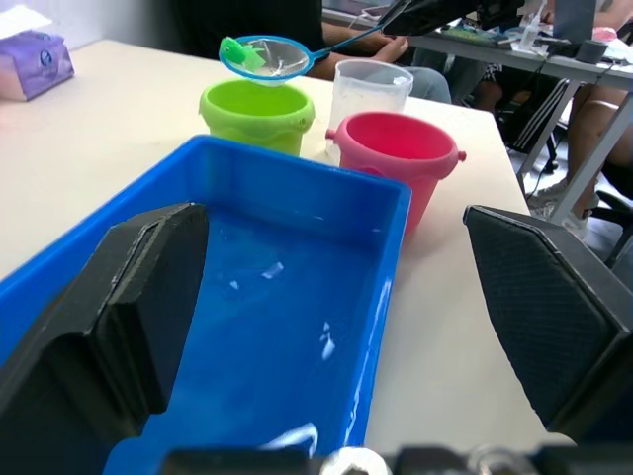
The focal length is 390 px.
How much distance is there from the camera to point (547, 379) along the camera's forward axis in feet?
0.224

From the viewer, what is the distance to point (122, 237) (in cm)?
6.9

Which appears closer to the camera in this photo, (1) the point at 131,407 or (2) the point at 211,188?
(1) the point at 131,407

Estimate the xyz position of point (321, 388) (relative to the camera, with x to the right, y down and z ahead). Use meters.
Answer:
(0.003, 0.089, 0.226)

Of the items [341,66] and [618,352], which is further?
[341,66]

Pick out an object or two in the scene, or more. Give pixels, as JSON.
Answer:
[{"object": "clear cup", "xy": [369, 92]}]

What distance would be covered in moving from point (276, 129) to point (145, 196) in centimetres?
12.6

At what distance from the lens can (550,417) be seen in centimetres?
6.8

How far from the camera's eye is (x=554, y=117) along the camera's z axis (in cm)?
171.9

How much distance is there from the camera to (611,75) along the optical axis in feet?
3.301

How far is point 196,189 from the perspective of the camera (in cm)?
33.7

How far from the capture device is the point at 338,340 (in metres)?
0.253

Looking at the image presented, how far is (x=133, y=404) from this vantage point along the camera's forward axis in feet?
0.209

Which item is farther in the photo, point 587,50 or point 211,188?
point 587,50

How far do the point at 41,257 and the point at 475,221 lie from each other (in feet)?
0.706

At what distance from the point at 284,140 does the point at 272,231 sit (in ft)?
0.273

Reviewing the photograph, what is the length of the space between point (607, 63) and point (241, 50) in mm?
1130

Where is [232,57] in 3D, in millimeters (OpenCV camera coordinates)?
(-79, -170, 369)
